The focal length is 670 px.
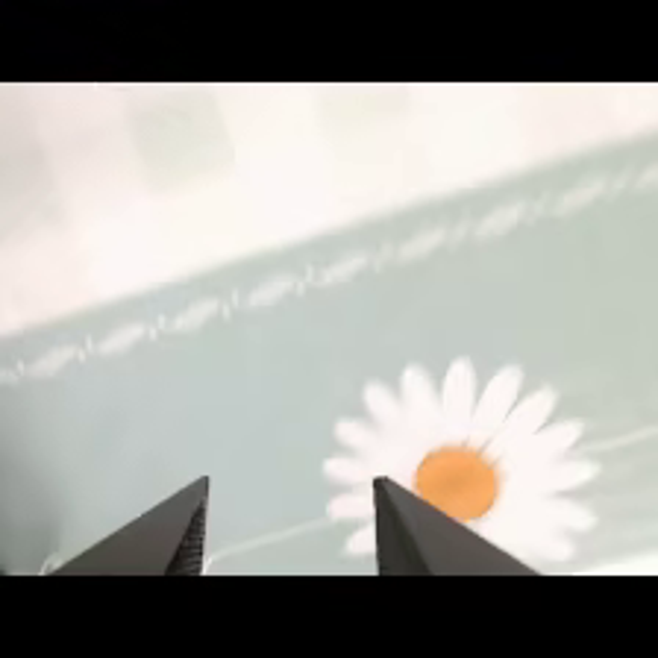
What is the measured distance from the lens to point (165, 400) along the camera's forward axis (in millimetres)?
336

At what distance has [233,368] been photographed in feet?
1.094

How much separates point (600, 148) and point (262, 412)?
7.93 inches

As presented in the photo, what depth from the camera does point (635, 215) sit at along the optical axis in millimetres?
318

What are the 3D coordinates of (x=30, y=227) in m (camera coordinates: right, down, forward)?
(-0.123, -0.067, 0.326)

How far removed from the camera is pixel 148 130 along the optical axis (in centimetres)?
32.1

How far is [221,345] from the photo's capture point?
0.332 metres

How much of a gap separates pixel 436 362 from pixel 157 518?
0.665 feet

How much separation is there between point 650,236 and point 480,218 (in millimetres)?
80

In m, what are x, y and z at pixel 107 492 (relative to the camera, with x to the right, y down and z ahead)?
(-0.091, 0.064, 0.343)

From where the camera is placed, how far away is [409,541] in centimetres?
15.6

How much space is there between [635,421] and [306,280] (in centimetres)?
17.5

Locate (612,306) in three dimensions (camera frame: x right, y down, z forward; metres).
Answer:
(0.156, -0.028, 0.323)

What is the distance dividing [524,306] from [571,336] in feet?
0.088

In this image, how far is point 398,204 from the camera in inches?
12.61

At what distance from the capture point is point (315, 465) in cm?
33.9

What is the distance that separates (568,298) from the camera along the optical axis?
0.323 m

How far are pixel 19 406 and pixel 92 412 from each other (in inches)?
1.49
